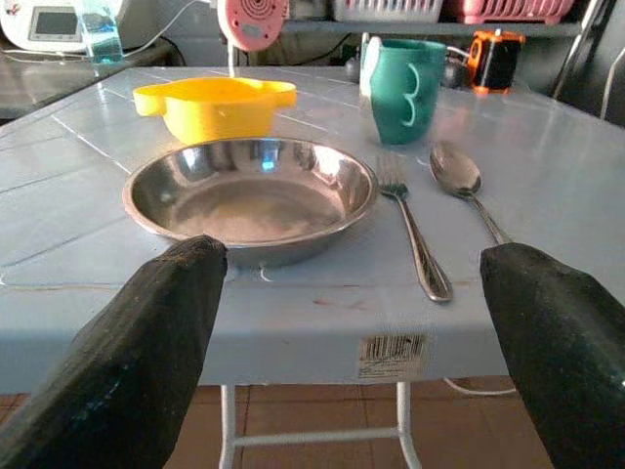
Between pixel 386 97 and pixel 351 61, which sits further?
pixel 351 61

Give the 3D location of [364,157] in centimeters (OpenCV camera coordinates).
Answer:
(4.9, -6.8, 37.4)

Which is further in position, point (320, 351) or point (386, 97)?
point (386, 97)

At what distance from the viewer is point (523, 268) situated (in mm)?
83

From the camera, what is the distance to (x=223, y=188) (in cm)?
30.1

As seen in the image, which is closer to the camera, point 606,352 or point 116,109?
point 606,352

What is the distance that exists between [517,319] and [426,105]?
30.8 centimetres

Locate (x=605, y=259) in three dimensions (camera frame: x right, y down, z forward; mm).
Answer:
(183, 18, 247)

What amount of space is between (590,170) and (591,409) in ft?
1.28

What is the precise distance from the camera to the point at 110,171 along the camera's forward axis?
0.34 m

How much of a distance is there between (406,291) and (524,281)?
0.14 meters

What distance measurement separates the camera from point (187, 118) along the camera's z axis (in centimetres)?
32.9

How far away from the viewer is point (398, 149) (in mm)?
399

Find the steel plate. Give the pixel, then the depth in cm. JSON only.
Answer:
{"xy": [252, 200], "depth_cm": 29.0}

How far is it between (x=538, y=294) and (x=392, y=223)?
0.652ft

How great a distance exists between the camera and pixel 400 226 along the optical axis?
0.886ft

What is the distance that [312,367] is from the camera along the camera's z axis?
19.8 cm

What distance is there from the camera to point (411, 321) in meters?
0.20
